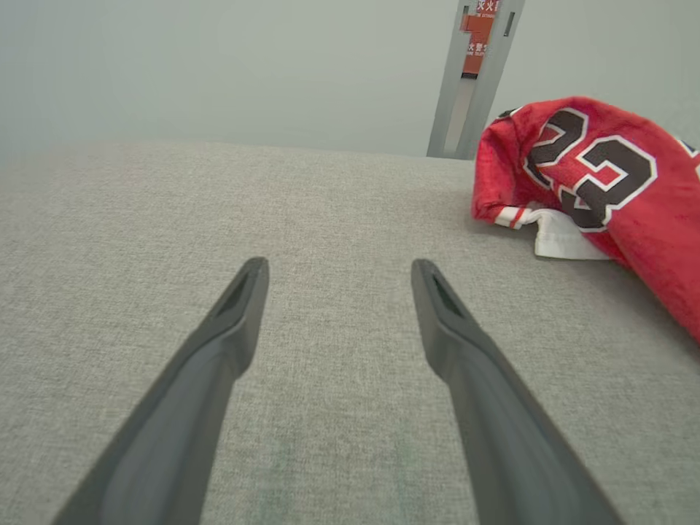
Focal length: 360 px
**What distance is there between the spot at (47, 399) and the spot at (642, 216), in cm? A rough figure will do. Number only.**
32

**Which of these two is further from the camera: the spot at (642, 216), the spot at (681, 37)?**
spot at (681, 37)

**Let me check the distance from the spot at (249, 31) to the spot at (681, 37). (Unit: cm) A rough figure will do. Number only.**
72

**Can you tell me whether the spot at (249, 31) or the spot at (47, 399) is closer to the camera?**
spot at (47, 399)

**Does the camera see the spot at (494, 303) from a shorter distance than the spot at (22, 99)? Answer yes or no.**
yes

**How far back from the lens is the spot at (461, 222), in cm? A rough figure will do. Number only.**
28

